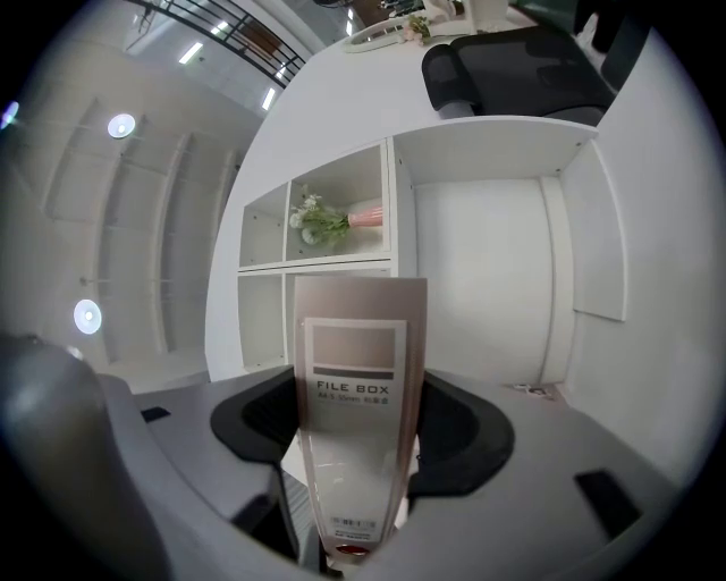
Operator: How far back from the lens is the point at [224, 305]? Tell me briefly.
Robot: I'd estimate 1.259 metres.
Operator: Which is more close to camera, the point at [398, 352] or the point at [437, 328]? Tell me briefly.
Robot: The point at [398, 352] is closer to the camera.
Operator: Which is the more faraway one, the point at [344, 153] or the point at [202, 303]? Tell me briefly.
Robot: The point at [202, 303] is deeper.
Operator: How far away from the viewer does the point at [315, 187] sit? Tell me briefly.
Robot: The point at [315, 187] sits about 0.510 metres away.
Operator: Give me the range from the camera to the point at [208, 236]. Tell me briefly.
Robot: Somewhere near 3.485 metres.
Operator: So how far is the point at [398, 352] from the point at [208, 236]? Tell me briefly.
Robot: Close to 5.459 metres.
